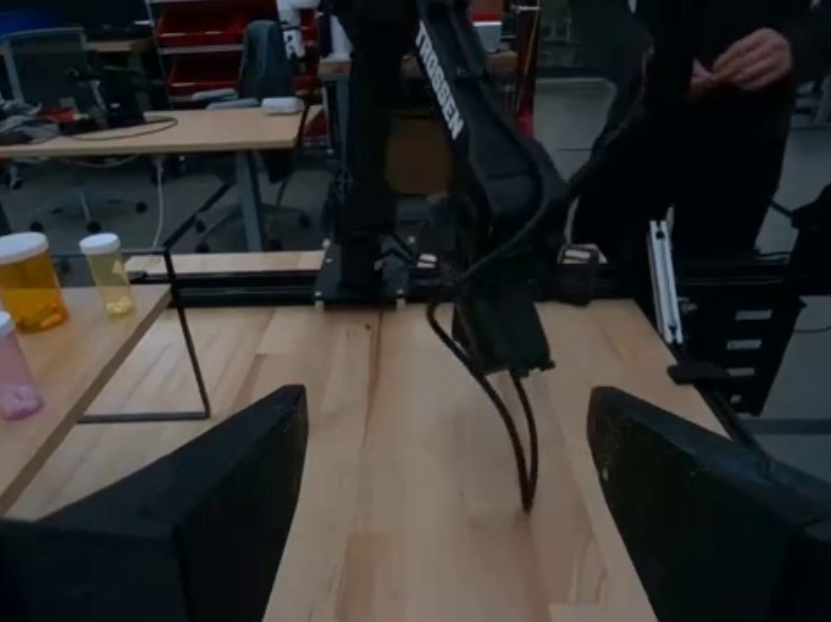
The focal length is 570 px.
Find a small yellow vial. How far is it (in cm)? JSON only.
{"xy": [13, 257], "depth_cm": 41.0}
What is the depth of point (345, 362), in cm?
65.7
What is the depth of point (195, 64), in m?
4.257
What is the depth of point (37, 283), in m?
0.427
